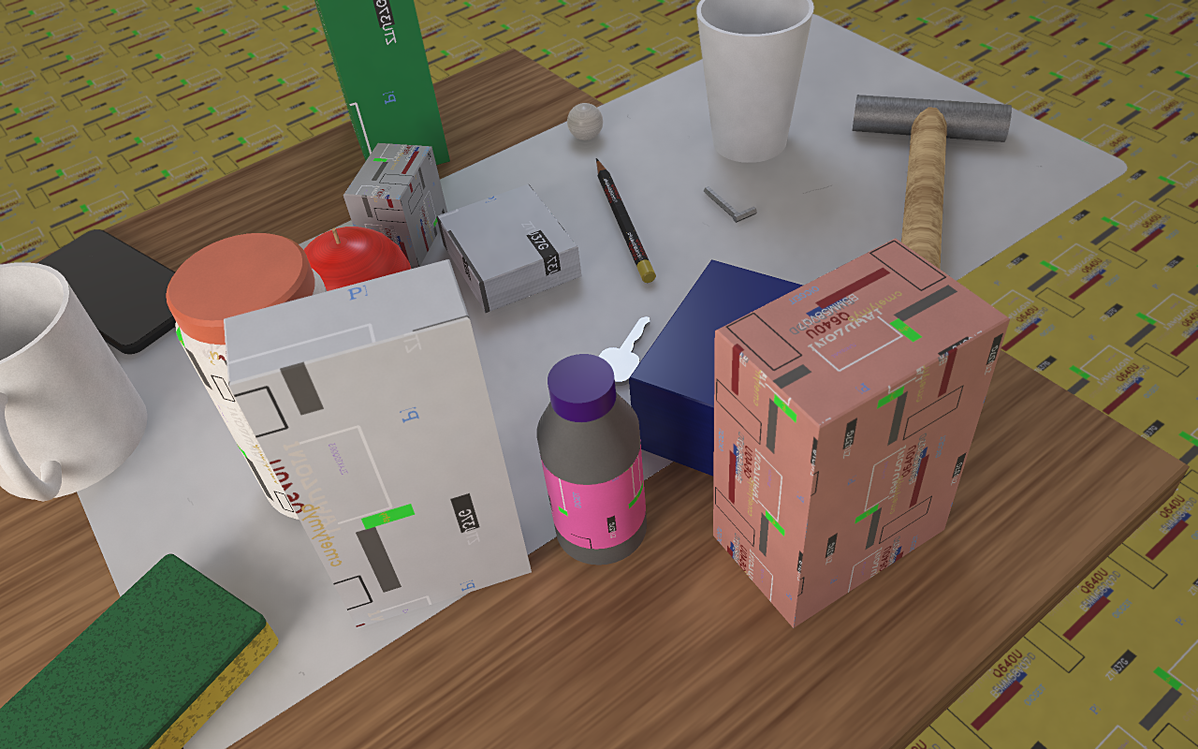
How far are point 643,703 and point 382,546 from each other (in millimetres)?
140

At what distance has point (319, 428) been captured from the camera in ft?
1.255

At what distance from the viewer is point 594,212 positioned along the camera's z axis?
702 mm

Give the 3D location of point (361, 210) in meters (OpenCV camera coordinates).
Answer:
(-0.158, -0.110, 0.647)

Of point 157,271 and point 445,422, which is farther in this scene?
point 157,271

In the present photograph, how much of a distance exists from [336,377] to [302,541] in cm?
19.0

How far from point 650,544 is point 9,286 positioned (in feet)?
1.292

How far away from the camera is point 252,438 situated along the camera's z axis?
0.478 meters

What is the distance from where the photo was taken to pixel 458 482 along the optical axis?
43.1 cm

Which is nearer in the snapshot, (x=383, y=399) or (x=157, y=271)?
(x=383, y=399)

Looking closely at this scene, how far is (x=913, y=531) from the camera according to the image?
0.473m

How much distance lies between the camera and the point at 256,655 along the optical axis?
0.469 metres

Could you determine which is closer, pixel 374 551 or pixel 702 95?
pixel 374 551

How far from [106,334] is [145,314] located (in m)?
0.028

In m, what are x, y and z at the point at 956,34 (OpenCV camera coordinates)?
(0.966, -0.921, 2.622)

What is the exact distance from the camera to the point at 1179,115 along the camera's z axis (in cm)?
228.3

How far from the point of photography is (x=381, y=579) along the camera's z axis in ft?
1.517

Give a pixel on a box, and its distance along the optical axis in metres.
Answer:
[382, 438], 0.397 metres
